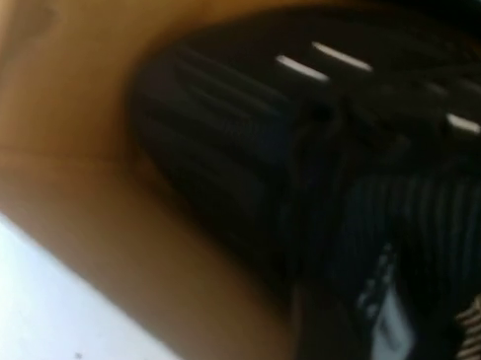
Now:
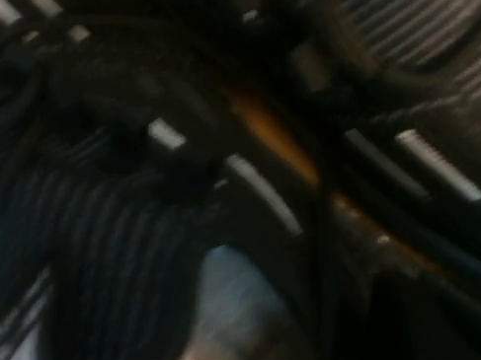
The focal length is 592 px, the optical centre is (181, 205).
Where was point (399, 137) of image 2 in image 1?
out of view
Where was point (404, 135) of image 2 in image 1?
out of view
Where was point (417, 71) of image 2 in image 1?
out of view
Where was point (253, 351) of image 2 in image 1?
out of view
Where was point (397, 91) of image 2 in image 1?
out of view
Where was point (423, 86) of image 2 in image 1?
out of view
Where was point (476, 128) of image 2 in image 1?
out of view
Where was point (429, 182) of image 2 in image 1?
out of view
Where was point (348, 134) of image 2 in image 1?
out of view
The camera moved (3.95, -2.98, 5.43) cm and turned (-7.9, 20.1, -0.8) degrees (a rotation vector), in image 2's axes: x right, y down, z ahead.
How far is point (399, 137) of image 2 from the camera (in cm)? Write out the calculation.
In image 1: out of view, so can't triangulate
Depth ≈ 13.2 cm
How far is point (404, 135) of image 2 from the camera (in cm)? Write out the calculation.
In image 1: out of view, so can't triangulate
Depth ≈ 13.1 cm
